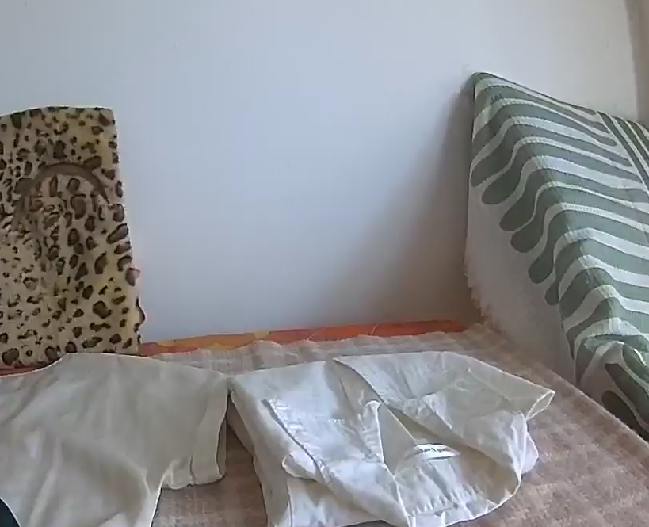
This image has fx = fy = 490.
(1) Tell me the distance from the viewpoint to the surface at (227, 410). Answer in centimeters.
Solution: ~40.1 cm
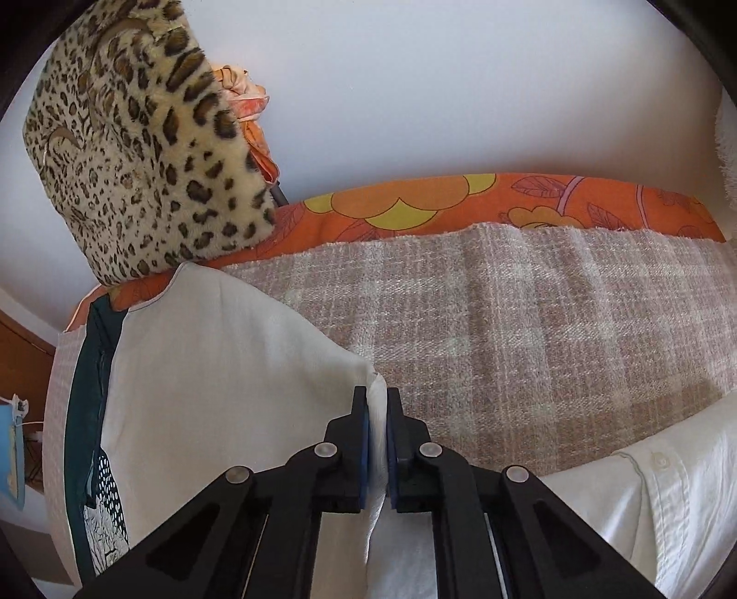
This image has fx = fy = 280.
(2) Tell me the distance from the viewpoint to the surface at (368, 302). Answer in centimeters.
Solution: ~15.1 cm
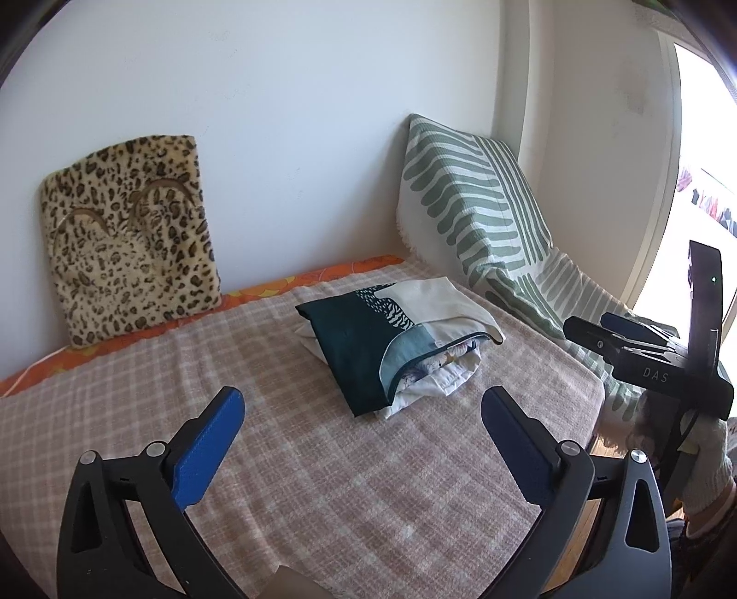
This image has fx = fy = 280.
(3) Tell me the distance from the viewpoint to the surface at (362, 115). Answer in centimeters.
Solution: ~59.7 cm
